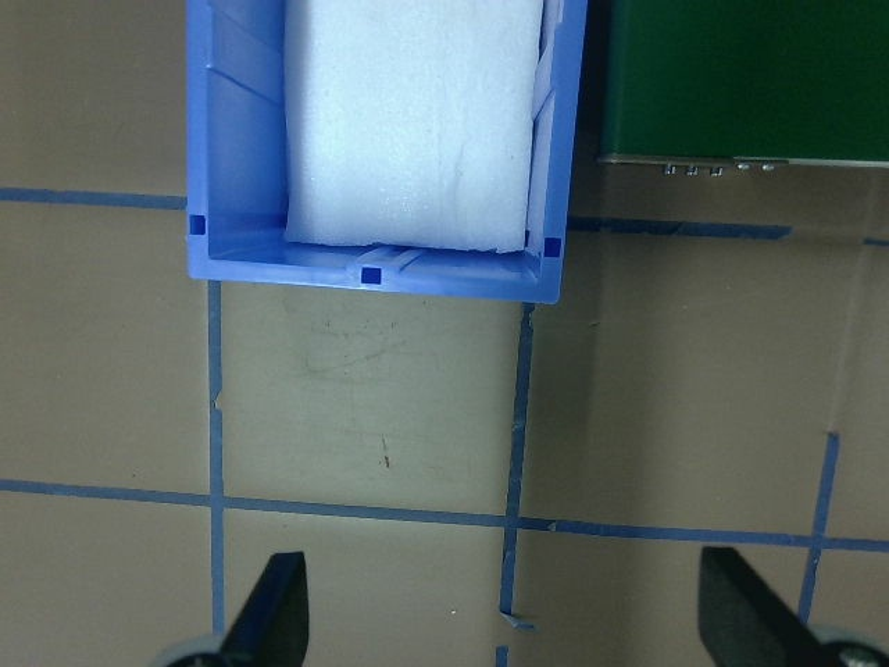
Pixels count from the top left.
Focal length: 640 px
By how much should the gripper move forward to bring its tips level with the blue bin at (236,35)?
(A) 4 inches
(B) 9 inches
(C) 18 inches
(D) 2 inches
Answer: B
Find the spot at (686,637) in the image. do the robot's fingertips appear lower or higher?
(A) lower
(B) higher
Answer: B
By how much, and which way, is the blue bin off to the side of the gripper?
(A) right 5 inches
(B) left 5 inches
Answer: B
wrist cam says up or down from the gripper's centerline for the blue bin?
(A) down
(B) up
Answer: B
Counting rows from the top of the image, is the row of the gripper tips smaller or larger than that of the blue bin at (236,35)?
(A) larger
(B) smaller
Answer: A
